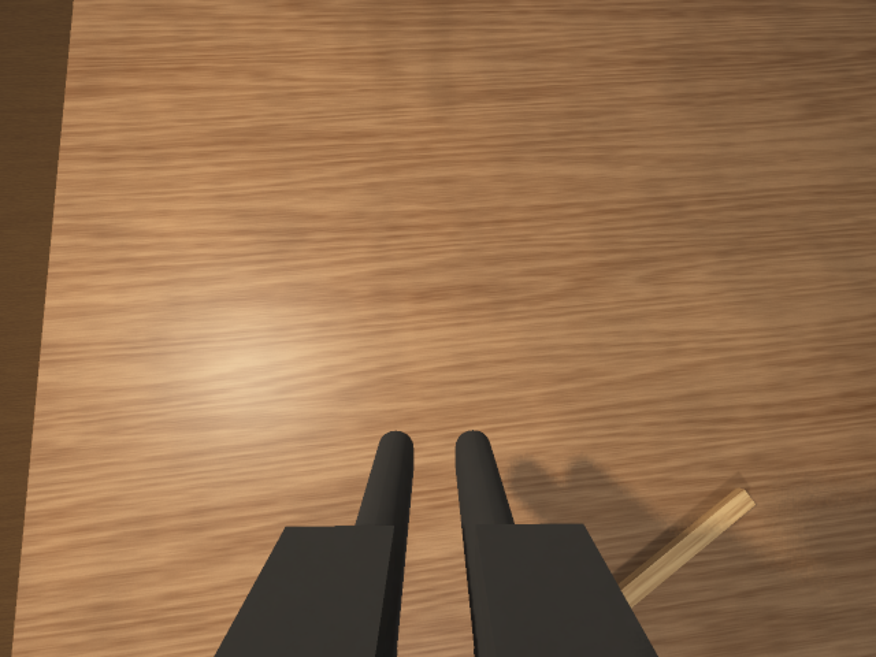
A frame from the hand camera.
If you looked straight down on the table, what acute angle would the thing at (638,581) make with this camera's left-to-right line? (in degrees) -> approx. 33°
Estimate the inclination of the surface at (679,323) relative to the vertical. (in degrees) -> approx. 90°
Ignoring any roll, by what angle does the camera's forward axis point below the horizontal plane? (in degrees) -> approx. 78°
